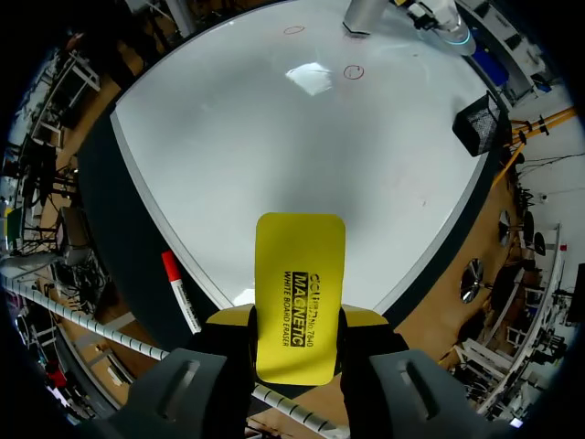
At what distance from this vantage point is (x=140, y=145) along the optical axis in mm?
202

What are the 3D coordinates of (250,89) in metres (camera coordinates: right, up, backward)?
(-0.064, 0.184, -0.212)

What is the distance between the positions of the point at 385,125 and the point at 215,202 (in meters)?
0.240

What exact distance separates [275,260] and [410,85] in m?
0.354

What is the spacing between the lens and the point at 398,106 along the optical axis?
0.221 m

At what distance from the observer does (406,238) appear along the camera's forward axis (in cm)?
21.5

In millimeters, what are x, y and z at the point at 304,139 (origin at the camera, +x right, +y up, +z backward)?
(9, 99, -212)

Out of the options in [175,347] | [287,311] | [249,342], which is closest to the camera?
[249,342]

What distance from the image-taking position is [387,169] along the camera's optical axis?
8.51 inches

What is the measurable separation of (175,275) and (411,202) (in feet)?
1.021

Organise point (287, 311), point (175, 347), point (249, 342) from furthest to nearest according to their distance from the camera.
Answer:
point (175, 347) > point (287, 311) > point (249, 342)

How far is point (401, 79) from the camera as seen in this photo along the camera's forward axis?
22.4cm

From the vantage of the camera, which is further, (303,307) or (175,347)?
(175,347)

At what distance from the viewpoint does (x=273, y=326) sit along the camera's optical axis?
9.1cm

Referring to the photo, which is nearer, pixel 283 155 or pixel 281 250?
pixel 281 250

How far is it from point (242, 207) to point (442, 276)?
11.79 inches

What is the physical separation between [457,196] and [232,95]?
36.4 centimetres

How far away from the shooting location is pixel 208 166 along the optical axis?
0.206 m

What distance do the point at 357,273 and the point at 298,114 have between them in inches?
8.09

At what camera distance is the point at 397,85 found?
0.731ft

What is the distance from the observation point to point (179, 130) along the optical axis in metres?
0.205

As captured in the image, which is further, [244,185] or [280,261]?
[244,185]

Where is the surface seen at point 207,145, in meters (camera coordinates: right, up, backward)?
(-0.112, 0.097, -0.207)
